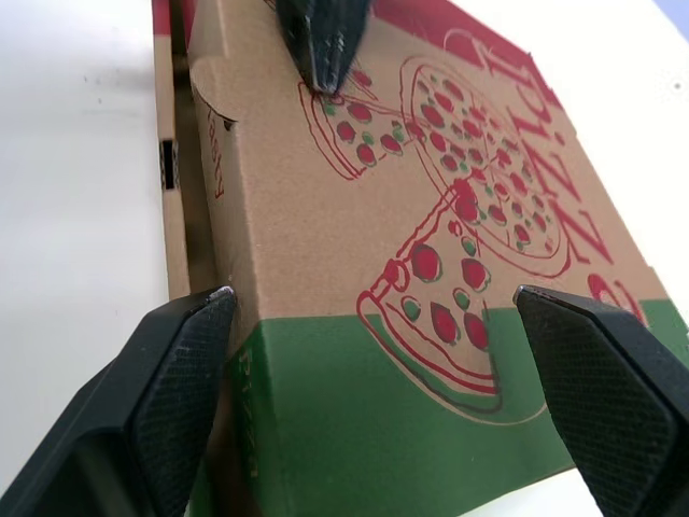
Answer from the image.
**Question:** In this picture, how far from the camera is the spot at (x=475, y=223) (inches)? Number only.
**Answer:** 5.6

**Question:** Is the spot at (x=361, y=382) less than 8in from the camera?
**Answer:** yes

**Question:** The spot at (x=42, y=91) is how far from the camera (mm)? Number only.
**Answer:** 193

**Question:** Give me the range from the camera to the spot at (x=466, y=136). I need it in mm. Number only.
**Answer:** 167

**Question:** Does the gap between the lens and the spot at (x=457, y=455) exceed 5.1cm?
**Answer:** yes

